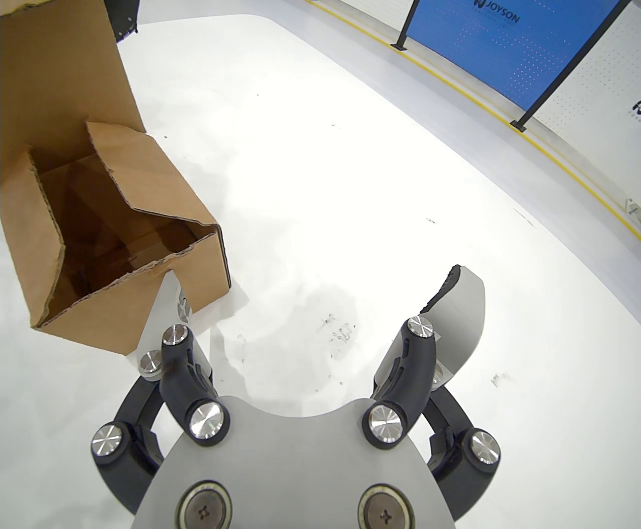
Q1. closer to camera: the surface at x=402, y=69 or the surface at x=272, y=332?
A1. surface at x=272, y=332

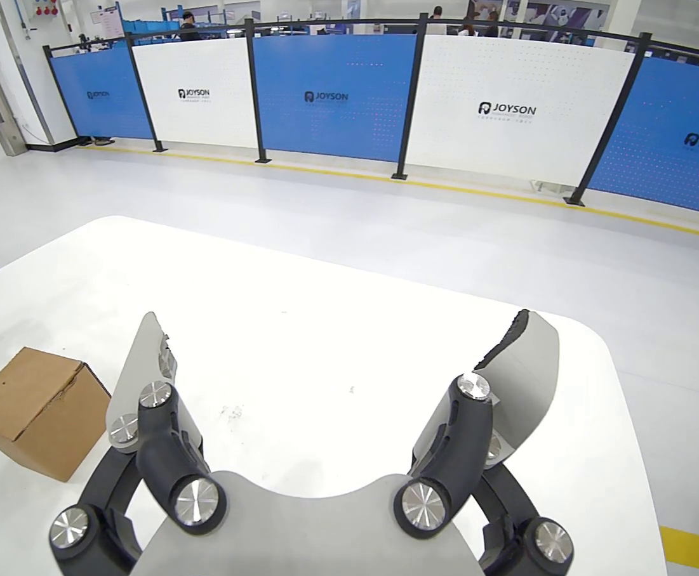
Q2. closer to camera: the surface at x=466, y=29 or the surface at x=500, y=246?
A2. surface at x=500, y=246

